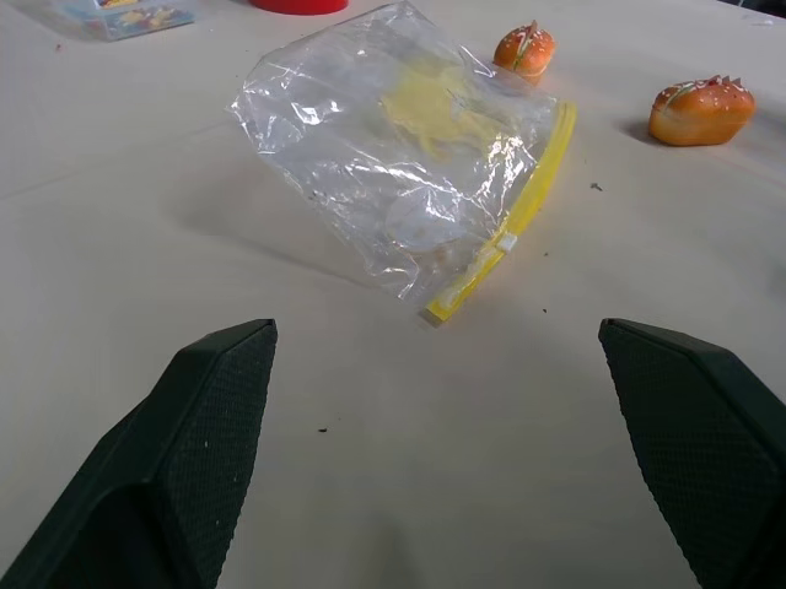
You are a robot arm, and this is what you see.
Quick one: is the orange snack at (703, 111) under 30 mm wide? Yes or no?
No
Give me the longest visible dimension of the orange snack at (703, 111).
Around 67 mm
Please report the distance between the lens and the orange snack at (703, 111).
Around 317 mm
